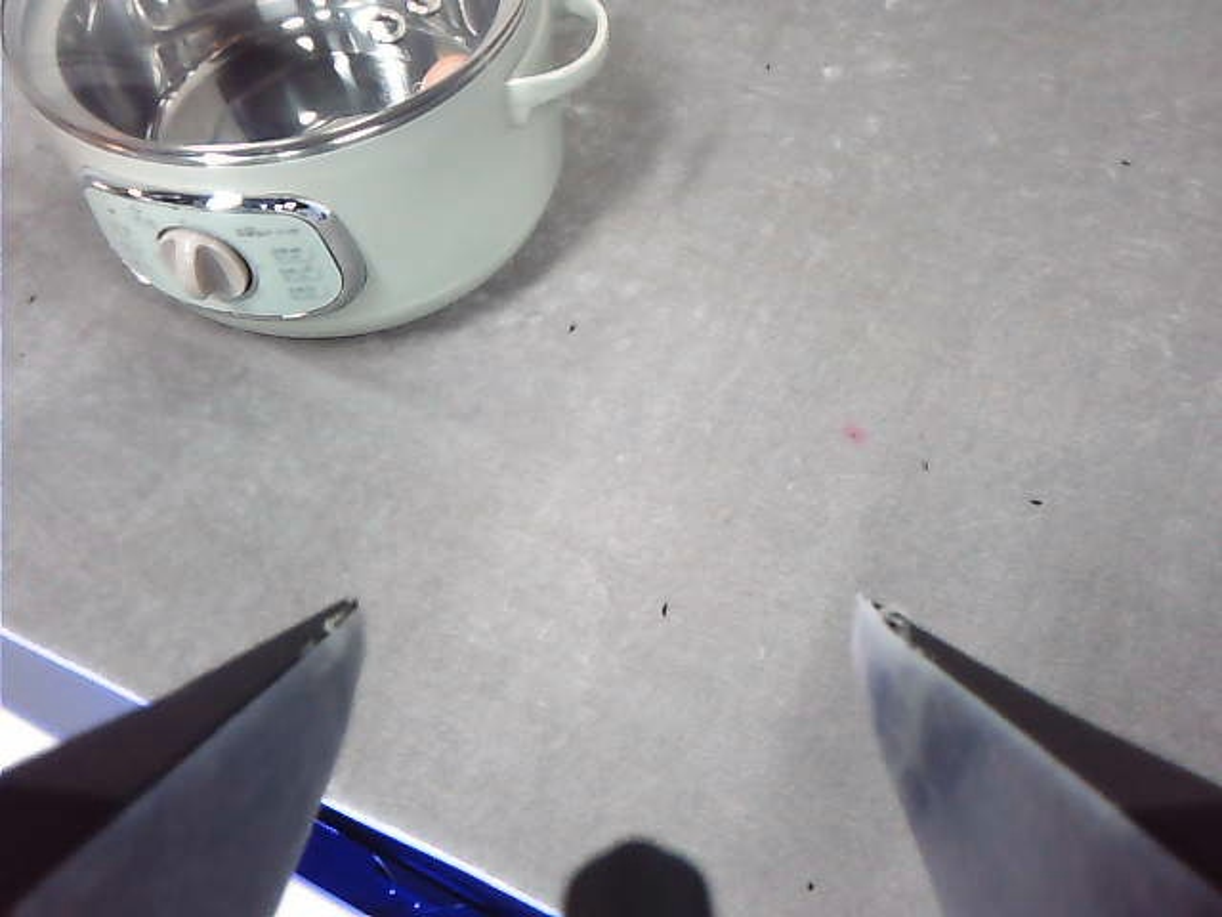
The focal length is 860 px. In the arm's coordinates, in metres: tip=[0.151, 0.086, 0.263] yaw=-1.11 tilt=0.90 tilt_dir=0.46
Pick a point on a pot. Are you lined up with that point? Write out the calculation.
Pot: at (365, 230)
Spot straight below the gripper: (620, 853)
Error right in the picture ≈ -0.112 m
Error up in the picture ≈ 0.234 m
Picture right, in the arm's axes = (cos(yaw), sin(yaw)) = (cos(-1.11), sin(-1.11)) = (0.445, -0.896)
Picture up, in the arm's axes = (-sin(yaw), cos(yaw)) = (0.896, 0.445)
Move = error right × picture right + error up × picture up = -0.112 × (0.445, -0.896) + 0.234 × (0.896, 0.445) = (0.160, 0.204) m
Target = tip + move = (0.151, 0.086) + (0.160, 0.204) = (0.311, 0.290) m
Distance to move = √(0.160² + 0.204²) = 0.259 m
Lined up (within 0.02 m)? 0.259 ≥ 0.02, so no
